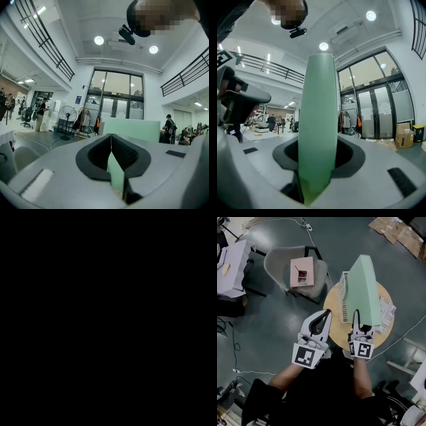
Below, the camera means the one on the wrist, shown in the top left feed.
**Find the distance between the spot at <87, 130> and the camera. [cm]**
Estimated at 317.1 centimeters.

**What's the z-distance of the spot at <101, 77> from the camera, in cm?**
Maybe 385.1 centimeters.

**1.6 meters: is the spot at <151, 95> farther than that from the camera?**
Yes.

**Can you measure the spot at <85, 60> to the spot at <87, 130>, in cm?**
About 435.9 centimeters apart.

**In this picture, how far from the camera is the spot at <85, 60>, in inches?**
139.0 inches, roughly.

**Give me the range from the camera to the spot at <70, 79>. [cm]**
It's 344.9 centimeters away.

